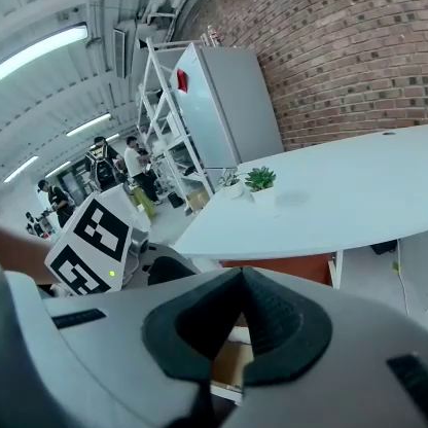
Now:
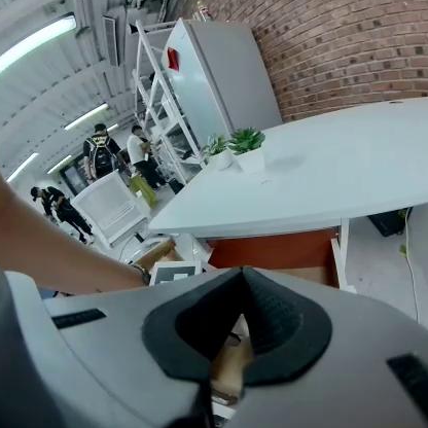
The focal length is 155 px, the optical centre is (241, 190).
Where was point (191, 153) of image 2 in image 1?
[194, 170]
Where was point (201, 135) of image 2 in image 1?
[205, 154]
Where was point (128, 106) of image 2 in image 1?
[130, 117]
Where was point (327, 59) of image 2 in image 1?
[327, 87]
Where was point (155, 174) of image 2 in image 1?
[154, 186]
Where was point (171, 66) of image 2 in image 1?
[180, 87]
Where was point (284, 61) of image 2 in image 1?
[286, 87]
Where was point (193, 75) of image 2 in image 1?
[201, 98]
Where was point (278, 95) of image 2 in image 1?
[279, 119]
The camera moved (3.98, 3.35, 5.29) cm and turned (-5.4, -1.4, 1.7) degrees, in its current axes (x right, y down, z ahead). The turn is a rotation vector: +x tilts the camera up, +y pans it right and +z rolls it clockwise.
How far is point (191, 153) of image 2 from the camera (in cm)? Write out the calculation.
In image 1: (194, 170)
Lens distortion: small
Without the rotation = (194, 170) rotated by (5.4, 1.4, -1.7) degrees = (197, 156)
Parallax in x = 197 - 191 = 6 px, too small to triangulate
Estimated depth: about 171.5 cm
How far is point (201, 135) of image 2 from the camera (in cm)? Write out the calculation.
In image 1: (205, 154)
Lens distortion: small
Without the rotation = (205, 154) rotated by (5.4, 1.4, -1.7) degrees = (207, 140)
Parallax in x = 207 - 201 = 6 px, too small to triangulate
Estimated depth: about 118.6 cm
